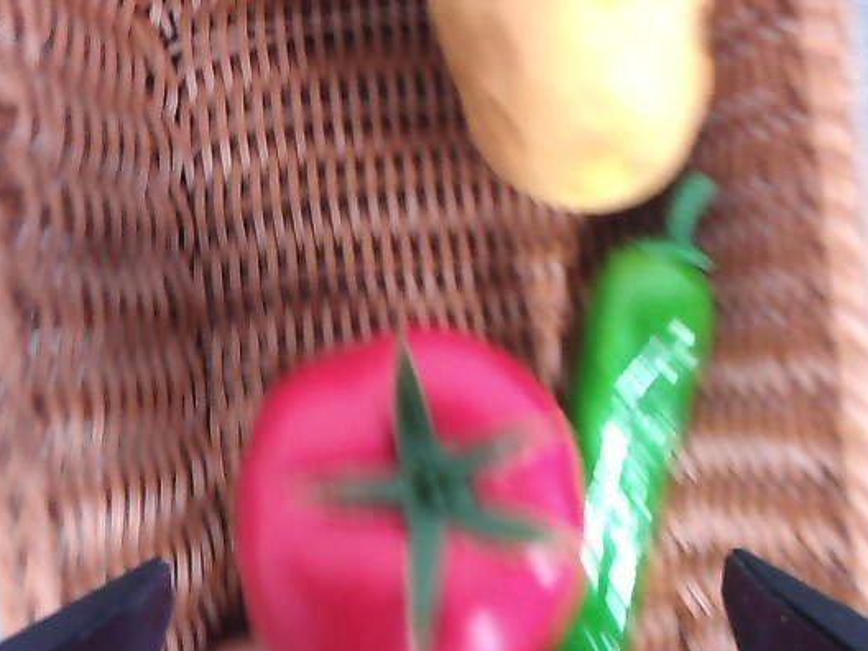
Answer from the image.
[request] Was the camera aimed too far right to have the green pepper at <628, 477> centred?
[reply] no
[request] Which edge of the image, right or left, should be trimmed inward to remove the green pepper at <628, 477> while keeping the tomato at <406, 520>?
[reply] right
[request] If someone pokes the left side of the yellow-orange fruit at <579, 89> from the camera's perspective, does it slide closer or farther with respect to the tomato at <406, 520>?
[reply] farther
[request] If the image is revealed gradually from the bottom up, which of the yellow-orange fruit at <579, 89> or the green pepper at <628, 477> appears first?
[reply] the green pepper
